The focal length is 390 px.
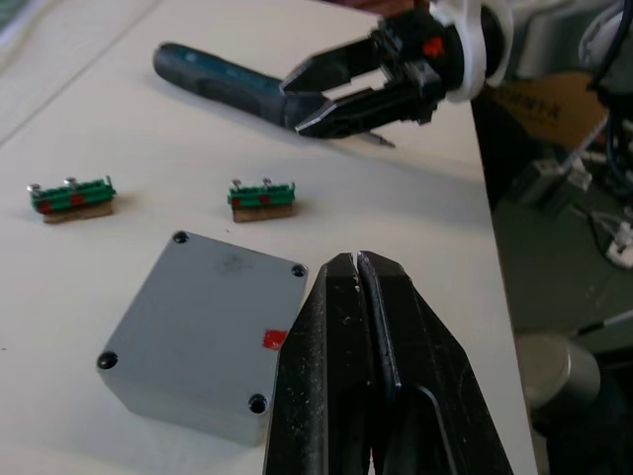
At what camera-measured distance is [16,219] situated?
24.5cm

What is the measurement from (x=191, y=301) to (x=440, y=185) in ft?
0.842

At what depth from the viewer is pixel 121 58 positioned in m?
0.379

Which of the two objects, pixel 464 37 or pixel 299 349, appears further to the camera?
pixel 464 37

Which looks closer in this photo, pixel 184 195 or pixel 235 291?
pixel 235 291

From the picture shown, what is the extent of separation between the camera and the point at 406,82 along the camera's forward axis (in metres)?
0.245

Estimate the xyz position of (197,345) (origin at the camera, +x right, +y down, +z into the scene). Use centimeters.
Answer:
(-4.9, 4.4, 15.7)

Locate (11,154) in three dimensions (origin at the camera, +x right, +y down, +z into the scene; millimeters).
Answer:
(-220, -59, 276)

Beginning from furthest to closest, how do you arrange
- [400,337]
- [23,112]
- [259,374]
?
[23,112]
[259,374]
[400,337]

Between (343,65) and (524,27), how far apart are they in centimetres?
11.9

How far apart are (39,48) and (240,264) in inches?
13.43

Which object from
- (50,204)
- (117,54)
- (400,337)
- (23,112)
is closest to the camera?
(400,337)

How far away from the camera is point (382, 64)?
27.6cm

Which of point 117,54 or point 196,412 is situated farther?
point 117,54

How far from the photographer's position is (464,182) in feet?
1.182

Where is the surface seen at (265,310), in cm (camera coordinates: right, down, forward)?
(-2.3, 3.2, 17.2)

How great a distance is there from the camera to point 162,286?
0.171 m

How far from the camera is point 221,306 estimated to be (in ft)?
0.556

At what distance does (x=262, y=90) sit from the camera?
32.6 centimetres

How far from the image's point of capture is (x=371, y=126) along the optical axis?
9.96 inches

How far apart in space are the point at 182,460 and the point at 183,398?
0.060 meters

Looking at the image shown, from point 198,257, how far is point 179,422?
78 millimetres

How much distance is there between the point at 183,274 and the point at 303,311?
11.9 centimetres
